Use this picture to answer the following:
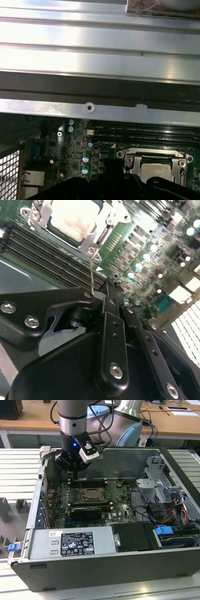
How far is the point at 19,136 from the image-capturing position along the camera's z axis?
5.48 inches

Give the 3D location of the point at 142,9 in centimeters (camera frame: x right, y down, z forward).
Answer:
(6.3, -13.4, 24.3)

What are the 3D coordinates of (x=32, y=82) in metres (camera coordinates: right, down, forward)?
(-0.030, -0.008, 0.073)

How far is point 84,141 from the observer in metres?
0.219

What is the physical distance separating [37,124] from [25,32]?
0.529 ft

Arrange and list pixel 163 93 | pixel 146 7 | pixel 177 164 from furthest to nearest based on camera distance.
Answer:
pixel 146 7, pixel 177 164, pixel 163 93

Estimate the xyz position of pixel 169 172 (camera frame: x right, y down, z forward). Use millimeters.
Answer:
(90, 94, 209)

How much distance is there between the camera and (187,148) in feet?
0.716

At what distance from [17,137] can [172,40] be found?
0.813 ft

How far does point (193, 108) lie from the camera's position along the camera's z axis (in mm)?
73

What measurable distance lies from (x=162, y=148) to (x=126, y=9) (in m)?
0.210

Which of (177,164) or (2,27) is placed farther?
(2,27)

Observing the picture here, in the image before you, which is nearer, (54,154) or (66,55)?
(54,154)

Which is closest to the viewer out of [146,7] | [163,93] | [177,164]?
[163,93]

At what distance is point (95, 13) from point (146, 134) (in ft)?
0.636

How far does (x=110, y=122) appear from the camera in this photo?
0.717ft

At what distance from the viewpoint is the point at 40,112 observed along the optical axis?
74mm

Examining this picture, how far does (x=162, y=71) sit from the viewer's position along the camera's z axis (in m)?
0.251

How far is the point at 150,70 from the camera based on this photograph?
25.1 centimetres

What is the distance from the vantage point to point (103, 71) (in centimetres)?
25.1

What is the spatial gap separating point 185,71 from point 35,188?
0.261m

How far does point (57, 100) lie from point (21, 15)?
0.799 feet

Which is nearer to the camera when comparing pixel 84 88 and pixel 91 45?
pixel 84 88
